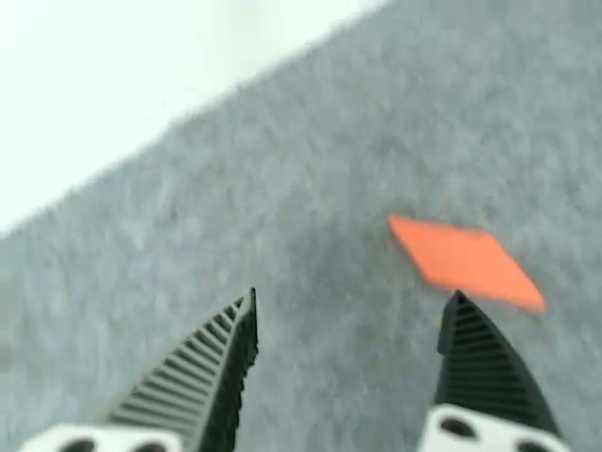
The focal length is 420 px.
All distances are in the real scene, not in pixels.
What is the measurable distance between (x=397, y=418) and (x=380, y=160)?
0.387 ft

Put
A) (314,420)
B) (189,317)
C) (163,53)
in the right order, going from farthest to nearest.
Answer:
(163,53) → (189,317) → (314,420)

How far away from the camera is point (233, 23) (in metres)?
0.254

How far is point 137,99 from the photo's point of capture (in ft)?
0.852

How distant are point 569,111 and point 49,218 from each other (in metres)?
0.275

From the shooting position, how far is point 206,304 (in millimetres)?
206

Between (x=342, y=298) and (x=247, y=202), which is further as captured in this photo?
(x=247, y=202)

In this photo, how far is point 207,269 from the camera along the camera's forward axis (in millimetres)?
211

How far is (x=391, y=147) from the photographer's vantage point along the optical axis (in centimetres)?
21.3

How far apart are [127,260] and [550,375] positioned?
0.660 ft

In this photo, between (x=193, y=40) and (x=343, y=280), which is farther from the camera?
(x=193, y=40)

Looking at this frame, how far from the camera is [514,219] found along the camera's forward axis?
0.192 meters

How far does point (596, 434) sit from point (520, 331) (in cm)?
4.6

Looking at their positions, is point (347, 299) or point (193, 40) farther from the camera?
point (193, 40)

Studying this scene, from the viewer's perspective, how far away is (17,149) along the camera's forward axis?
0.805 ft

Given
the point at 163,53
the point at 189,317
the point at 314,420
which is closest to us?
the point at 314,420

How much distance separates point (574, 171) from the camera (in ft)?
0.634

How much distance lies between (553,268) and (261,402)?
0.458 ft

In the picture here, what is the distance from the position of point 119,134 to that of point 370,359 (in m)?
0.199

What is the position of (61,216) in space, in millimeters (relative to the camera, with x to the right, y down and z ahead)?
(-133, -6, 238)

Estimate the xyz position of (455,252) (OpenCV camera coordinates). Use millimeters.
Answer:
(70, 12, 192)

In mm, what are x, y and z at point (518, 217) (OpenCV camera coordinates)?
(98, -4, 192)

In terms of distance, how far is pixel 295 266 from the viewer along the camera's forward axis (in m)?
0.205
